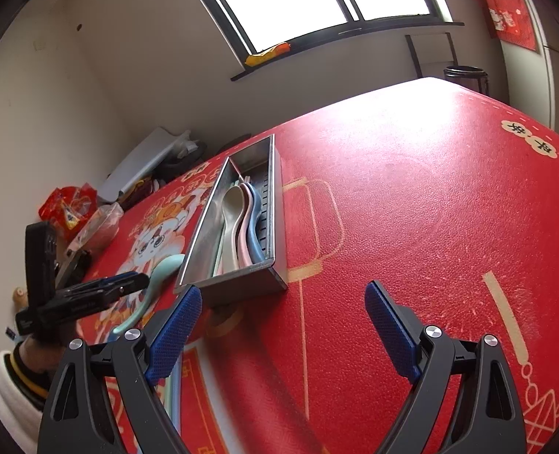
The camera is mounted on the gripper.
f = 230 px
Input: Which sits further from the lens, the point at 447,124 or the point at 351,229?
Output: The point at 447,124
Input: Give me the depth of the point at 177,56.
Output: 914 millimeters
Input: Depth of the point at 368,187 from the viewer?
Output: 222 millimeters
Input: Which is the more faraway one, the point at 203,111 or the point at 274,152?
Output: The point at 203,111
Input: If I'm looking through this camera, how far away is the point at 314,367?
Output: 122 millimeters
